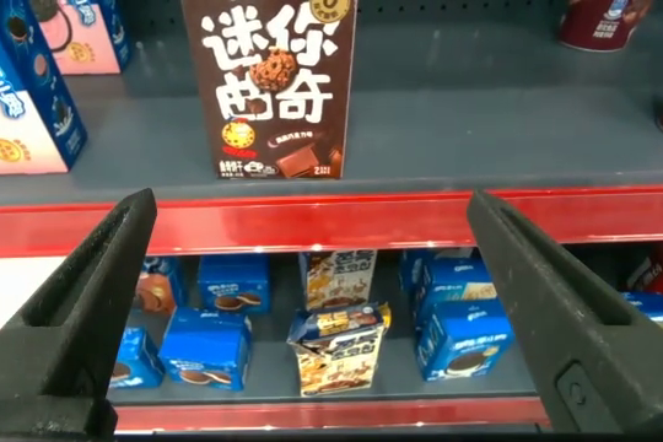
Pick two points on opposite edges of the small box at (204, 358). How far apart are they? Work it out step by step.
Real span ≈ 9.7 cm
Opposite edges: (201, 385), (210, 312)
Span in the image = √((210 - 201)² + (385 - 312)²) = 74 px
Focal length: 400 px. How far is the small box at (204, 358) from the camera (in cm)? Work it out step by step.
Depth = focal length × real span / span in the image = 400 × 9.7 / 74 = 52.4 cm
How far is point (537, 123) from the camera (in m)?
0.310
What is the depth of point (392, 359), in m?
0.579
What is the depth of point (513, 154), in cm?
28.5
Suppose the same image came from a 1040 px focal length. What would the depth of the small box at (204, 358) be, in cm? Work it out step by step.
Depth = focal length × real span / span in the image = 1040 × 9.7 / 74 = 136.3 cm
